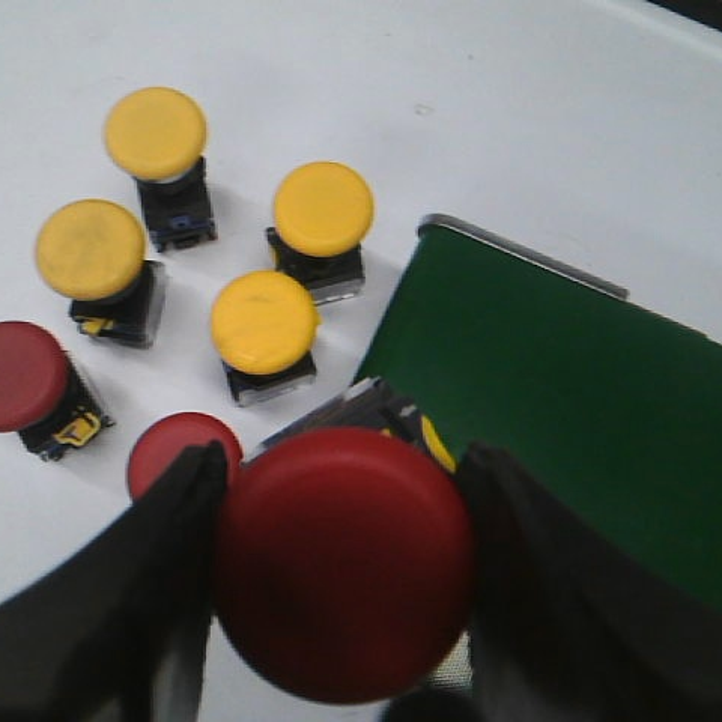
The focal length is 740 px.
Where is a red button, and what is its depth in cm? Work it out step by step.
Position in the image: (8, 372)
Opposite edges: (8, 322), (8, 430)
Apparent size = 430 - 322 = 108 px
True size: about 3.7 cm
Distance = focal length * true size / apparent size = 740 * 3.7 / 108 = 25.4 cm
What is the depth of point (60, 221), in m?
0.27
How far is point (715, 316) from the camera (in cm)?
35.3
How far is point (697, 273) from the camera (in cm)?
35.9
